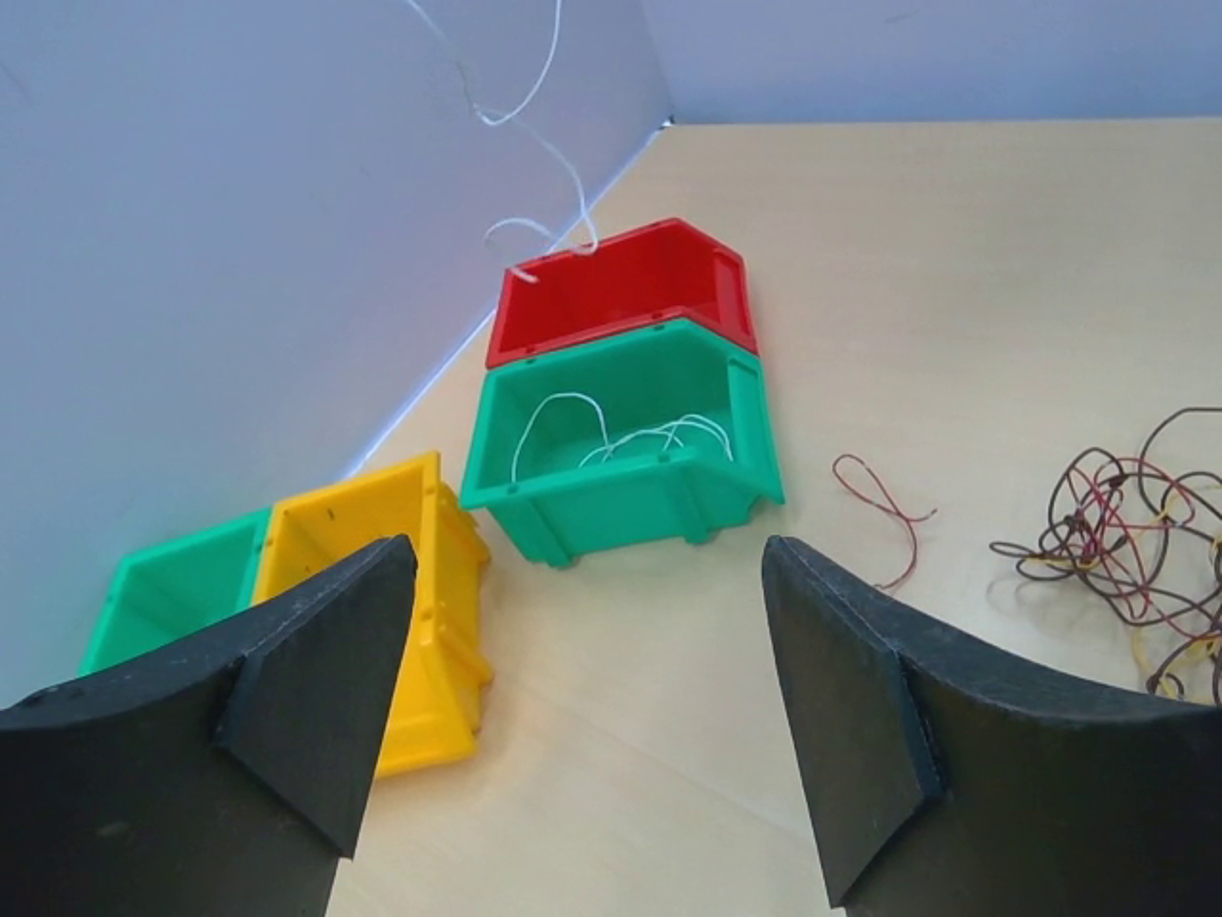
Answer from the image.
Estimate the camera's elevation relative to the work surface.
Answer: ~36.9 cm
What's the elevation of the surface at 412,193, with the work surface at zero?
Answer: ~13.0 cm
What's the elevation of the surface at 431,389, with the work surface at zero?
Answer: ~0.0 cm
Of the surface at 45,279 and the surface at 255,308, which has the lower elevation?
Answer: the surface at 255,308
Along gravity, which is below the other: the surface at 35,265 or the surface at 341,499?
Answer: the surface at 341,499
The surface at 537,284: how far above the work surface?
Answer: ~6.6 cm
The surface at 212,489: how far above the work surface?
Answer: ~7.2 cm
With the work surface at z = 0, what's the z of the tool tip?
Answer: ~25.5 cm
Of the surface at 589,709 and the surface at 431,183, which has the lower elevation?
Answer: the surface at 589,709
